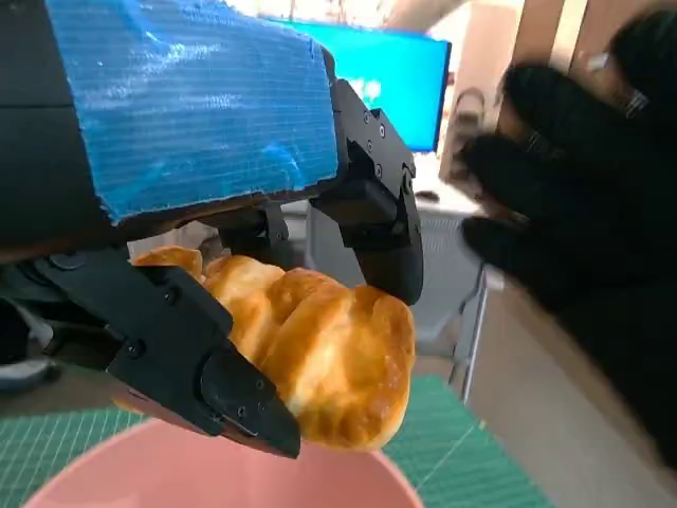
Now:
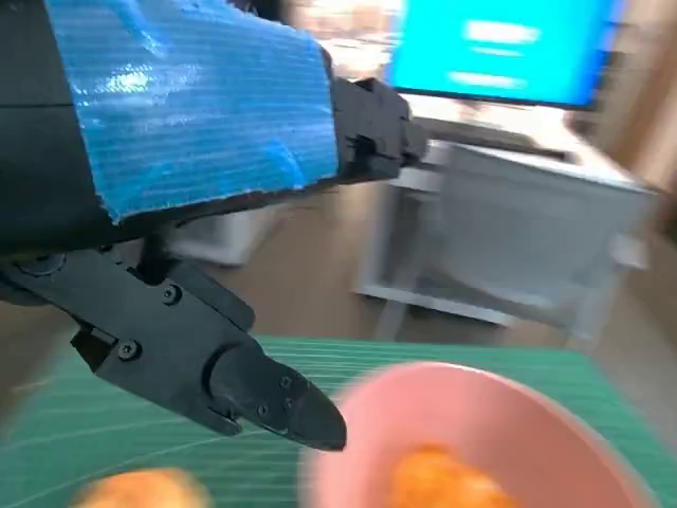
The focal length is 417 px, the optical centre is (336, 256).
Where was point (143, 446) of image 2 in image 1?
out of view
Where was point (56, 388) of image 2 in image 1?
out of view
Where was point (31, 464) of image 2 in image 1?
out of view
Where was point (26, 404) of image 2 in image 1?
out of view
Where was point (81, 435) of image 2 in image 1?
out of view
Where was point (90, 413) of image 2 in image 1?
out of view
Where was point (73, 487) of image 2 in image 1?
out of view
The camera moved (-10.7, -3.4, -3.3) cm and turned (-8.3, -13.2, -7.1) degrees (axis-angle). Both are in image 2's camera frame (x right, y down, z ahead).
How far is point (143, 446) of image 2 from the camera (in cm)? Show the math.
Same point in image 1: out of view, so can't triangulate
Depth by eye ≈ 33.2 cm
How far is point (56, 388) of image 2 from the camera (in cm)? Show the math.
Same point in image 1: out of view, so can't triangulate
Depth by eye ≈ 36.7 cm
